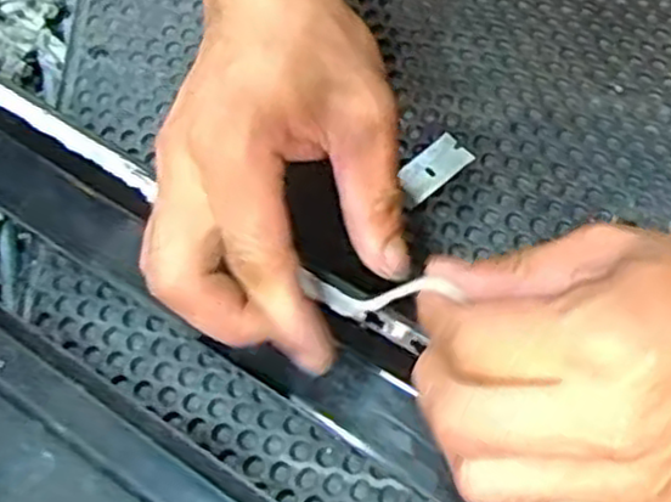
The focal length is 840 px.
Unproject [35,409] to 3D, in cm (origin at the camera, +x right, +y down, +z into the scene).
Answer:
(-11.8, 6.2, 36.4)

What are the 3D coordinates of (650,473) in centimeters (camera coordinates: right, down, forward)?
(9.0, 6.3, 23.8)

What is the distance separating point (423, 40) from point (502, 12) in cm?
4.5

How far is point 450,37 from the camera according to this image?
16.16 inches

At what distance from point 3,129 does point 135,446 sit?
0.166 m

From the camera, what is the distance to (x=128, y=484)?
1.132ft

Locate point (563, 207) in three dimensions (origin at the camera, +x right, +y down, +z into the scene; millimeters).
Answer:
(102, -20, 366)

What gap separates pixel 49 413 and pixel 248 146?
0.154 meters

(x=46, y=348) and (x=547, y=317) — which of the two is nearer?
(x=547, y=317)

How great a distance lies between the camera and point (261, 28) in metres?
0.296

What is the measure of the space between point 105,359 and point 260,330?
0.323 feet

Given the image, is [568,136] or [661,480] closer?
[661,480]

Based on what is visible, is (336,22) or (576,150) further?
(576,150)

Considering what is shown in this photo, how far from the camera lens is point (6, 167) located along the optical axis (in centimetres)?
40.3

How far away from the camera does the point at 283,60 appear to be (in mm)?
290

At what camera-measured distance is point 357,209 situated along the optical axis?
12.07 inches

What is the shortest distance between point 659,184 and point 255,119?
0.187 metres

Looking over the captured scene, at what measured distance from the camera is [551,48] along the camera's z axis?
0.401 m

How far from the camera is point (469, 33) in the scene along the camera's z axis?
0.413 metres

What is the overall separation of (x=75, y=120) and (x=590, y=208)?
251mm

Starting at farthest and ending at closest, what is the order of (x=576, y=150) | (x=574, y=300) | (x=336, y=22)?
(x=576, y=150)
(x=336, y=22)
(x=574, y=300)

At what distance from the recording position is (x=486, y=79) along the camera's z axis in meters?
0.398

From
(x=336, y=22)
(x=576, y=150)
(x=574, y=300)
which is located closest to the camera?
(x=574, y=300)
